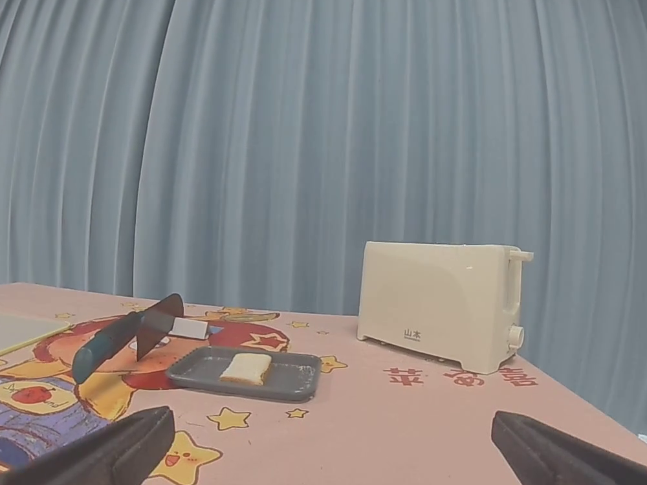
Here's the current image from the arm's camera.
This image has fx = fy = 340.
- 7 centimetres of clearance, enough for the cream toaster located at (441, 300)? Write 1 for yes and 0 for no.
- 0
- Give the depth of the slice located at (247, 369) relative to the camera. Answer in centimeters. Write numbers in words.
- thirty-four centimetres
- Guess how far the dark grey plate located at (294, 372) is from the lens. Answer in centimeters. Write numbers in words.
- thirty-seven centimetres
